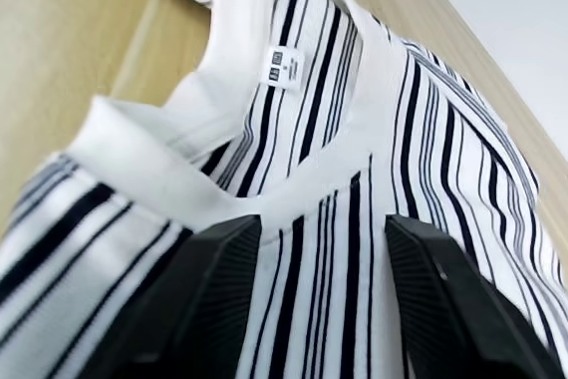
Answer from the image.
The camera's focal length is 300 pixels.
Q1. The small label — how wide is it in reality in centimetres?
A1. 2.0 centimetres

